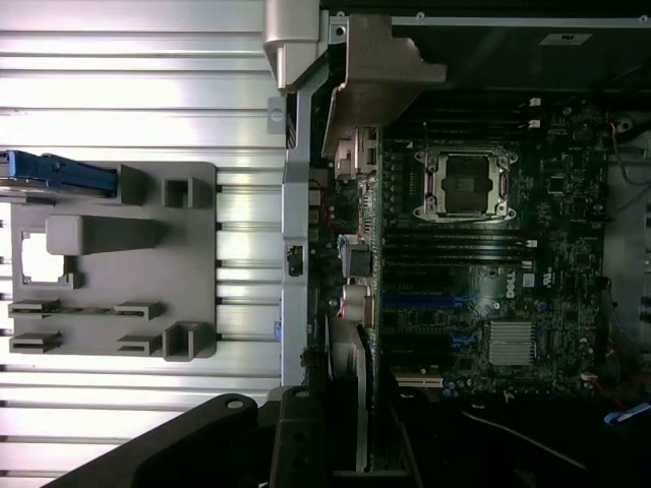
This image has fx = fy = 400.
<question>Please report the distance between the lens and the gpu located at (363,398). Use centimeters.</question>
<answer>About 12.1 cm.</answer>
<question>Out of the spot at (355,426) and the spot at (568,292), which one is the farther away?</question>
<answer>The spot at (568,292).</answer>
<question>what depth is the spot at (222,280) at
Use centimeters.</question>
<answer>About 42.9 cm.</answer>
